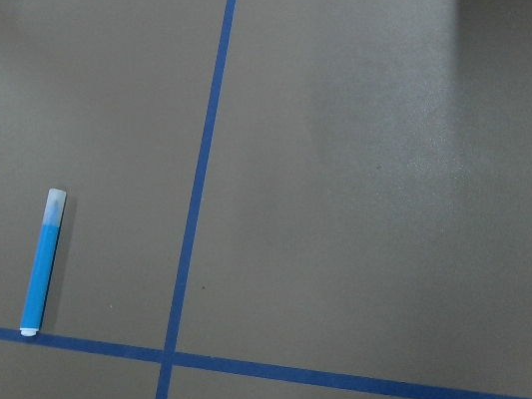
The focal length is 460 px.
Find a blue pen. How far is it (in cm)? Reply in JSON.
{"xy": [42, 264], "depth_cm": 41.6}
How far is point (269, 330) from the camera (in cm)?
35.7
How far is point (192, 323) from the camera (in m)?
0.374
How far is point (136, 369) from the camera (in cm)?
37.4
